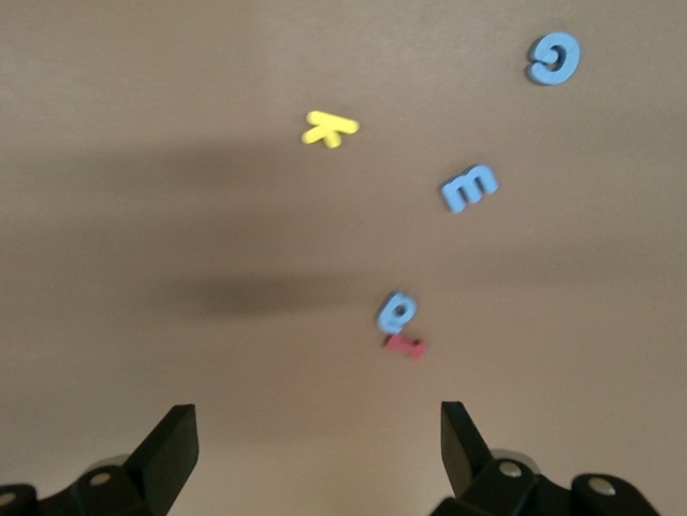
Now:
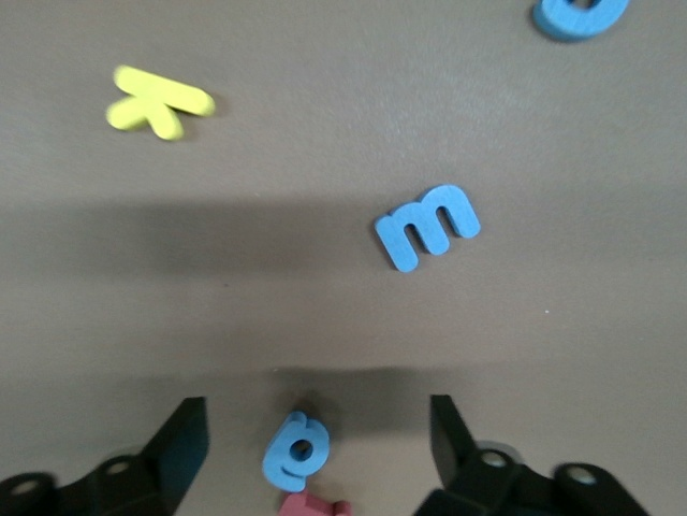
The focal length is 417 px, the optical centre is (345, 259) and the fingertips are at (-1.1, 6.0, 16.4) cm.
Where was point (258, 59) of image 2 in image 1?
[381, 101]
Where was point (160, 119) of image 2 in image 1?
[333, 138]
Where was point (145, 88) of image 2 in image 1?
[325, 122]
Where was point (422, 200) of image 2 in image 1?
[467, 174]
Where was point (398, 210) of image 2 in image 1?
[454, 180]
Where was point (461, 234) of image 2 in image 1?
[487, 191]
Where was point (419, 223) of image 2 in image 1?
[465, 186]
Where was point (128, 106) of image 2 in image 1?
[314, 132]
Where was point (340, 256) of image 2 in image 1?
[422, 206]
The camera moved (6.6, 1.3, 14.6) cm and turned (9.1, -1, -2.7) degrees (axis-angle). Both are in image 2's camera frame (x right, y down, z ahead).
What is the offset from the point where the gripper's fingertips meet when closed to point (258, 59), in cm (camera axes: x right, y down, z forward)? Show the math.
Match in image 1: (381, 101)
Lens distortion: small
With the camera's turn undone = (381, 101) rotated by (-9.1, 1, 2.7) degrees = (392, 175)
Parallax in x = 392 - 258 = 134 px
Pixels from centre = 392 - 345 = 47 px
Depth = (focal length * move right - pixels from centre * move ahead) / parallax = (417 * 6.6 - 47 * 14.6) / 134 = (2752.2 - 686.2) / 134 = 2066 / 134 = 15.4 cm
Right of the camera = (x - centre x) * depth / focal length = (258 - 345) * 15.4 / 417 = -3.2 cm
Down from the camera = (y - centre y) * depth / focal length = (59 - 259) * 15.4 / 417 = -7.4 cm
From the fingertips = (right, down, depth) - fingertips = (-3.2, -7.4, 15.4) - (-1.1, 6.0, 16.4) = (-2.1, -13.4, -1.0) cm
Between the fingers? no
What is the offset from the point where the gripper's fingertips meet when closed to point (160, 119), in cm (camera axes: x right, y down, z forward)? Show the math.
Match in image 1: (333, 138)
Lens distortion: small
With the camera's turn undone = (333, 138) rotated by (-9.1, 1, 2.7) degrees = (345, 207)
Parallax in x = 345 - 160 = 185 px
Pixels from centre = 345 - 345 = 0 px
Depth = (focal length * move right - pixels from centre * move ahead) / parallax = (417 * 6.6 - 0 * 14.6) / 185 = (2752.2 - 0) / 185 = 2752.2 / 185 = 14.9 cm
Right of the camera = (x - centre x) * depth / focal length = (160 - 345) * 14.9 / 417 = -6.6 cm
Down from the camera = (y - centre y) * depth / focal length = (119 - 259) * 14.9 / 417 = -5.0 cm
From the fingertips = (right, down, depth) - fingertips = (-6.6, -5.0, 14.9) - (-1.1, 6.0, 16.4) = (-5.5, -11.0, -1.5) cm
Between the fingers? no
